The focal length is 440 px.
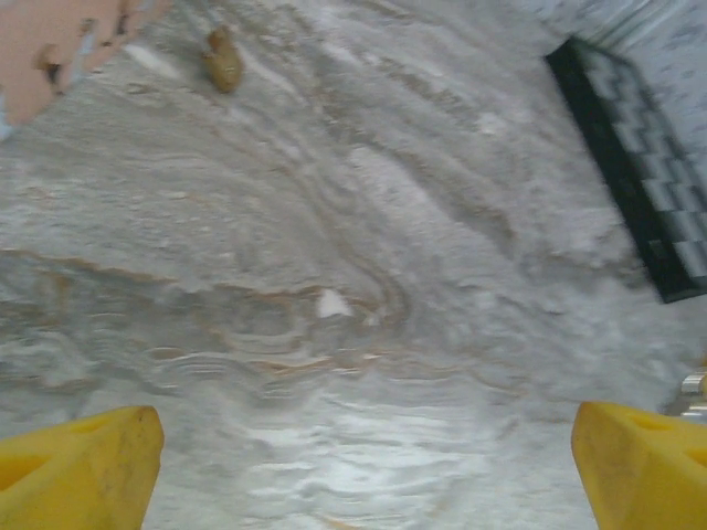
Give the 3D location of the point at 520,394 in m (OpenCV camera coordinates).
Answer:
(0.115, 0.092, 0.307)

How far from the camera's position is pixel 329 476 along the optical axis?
0.214 m

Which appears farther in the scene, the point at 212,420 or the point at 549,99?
the point at 549,99

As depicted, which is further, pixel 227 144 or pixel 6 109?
pixel 227 144

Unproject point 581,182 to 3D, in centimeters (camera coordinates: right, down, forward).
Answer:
(25.5, -9.5, 49.3)

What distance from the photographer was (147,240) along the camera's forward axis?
21.3 cm

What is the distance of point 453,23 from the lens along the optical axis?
0.481 m

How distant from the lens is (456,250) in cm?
33.2

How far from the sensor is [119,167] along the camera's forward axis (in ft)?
0.720

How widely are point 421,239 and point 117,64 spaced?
0.714 ft

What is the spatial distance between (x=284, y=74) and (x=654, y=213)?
0.428 metres

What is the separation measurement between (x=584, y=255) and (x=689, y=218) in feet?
0.653

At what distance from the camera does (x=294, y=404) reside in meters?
0.219

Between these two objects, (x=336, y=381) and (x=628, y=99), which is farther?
(x=628, y=99)

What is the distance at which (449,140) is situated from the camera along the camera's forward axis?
0.384 metres

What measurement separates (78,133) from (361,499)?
23.4 cm

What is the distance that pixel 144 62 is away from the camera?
9.89 inches

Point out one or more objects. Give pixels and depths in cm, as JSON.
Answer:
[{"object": "black-and-white chequered board", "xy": [653, 199], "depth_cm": 48.1}]
